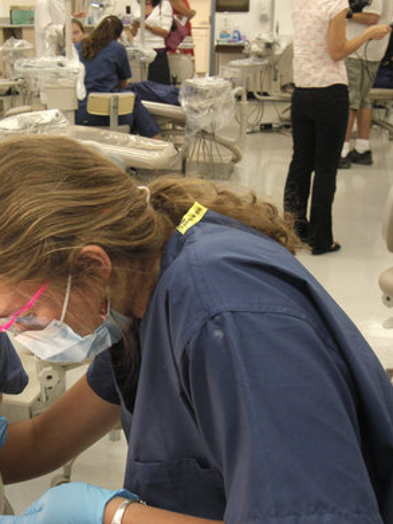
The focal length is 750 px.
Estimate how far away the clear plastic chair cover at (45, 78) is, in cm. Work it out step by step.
Edge pixels: (15, 70), (85, 73)
Physical span ≈ 33.0 cm
Apparent span = √((85 - 15)² + (73 - 70)²) = 70 px
Distance from the camera = focal length × physical span / apparent span = 750 × 33.0 / 70 = 353.6 cm
